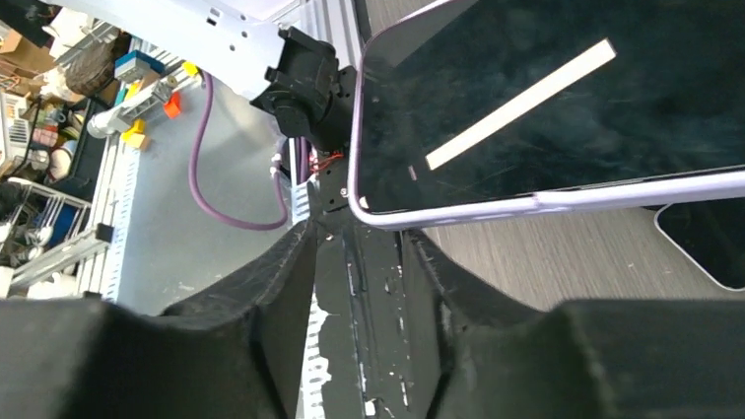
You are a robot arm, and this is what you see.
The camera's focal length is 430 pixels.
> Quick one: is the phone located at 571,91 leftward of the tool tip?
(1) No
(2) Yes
(1) No
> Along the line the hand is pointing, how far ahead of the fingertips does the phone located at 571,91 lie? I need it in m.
0.006 meters
